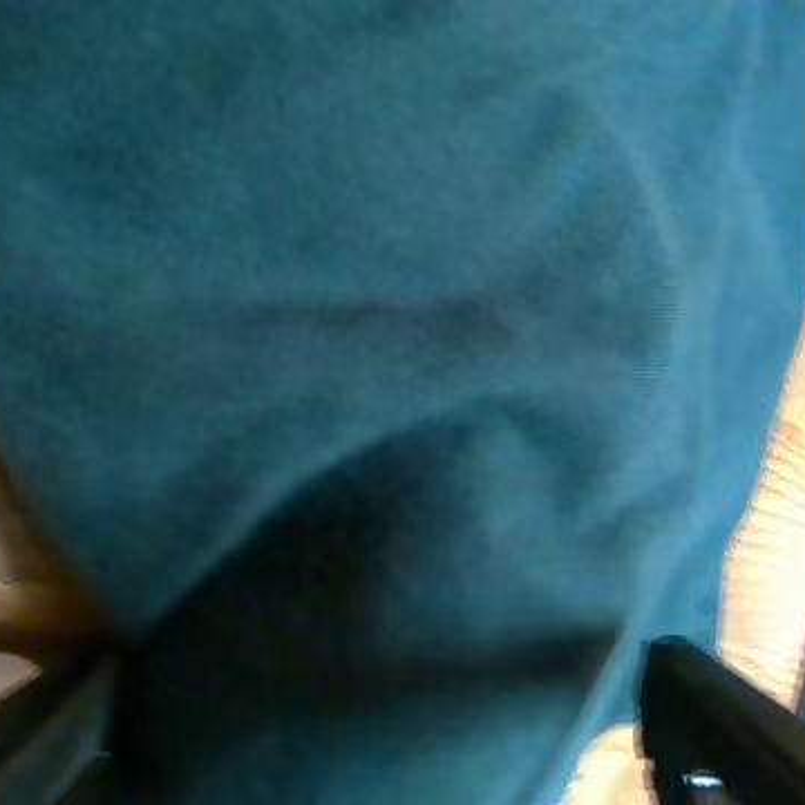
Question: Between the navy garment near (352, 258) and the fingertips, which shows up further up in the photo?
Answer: the navy garment near (352, 258)

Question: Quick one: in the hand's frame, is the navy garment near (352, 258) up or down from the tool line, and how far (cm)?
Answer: 4.9 up

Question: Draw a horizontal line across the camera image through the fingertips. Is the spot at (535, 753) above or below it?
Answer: below

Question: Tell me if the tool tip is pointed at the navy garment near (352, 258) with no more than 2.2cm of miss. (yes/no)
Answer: no

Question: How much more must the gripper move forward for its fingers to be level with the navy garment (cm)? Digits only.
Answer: 1.8

